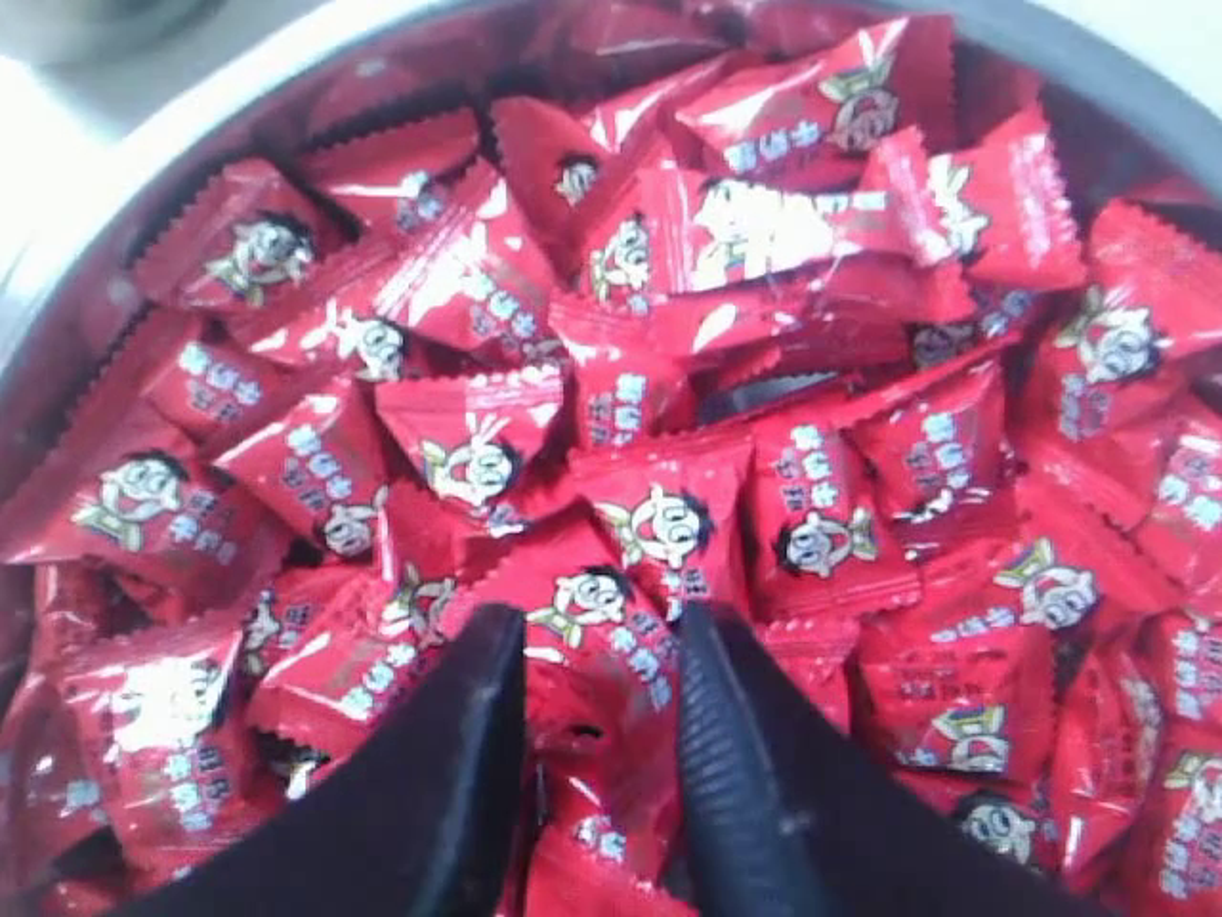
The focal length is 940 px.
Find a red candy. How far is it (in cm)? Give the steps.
Pixel: (312, 459)
Edge pixels: (272, 406), (371, 549)
Span in pixels = sqrt((371 - 272)^2 + (549 - 406)^2) = 174 px
Actual span ≈ 3.0 cm
Distance from the camera = focal length * actual span / span in pixels = 940 * 3.0 / 174 = 16.2 cm
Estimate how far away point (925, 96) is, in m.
0.14
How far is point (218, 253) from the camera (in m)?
0.15
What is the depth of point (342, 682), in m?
0.15
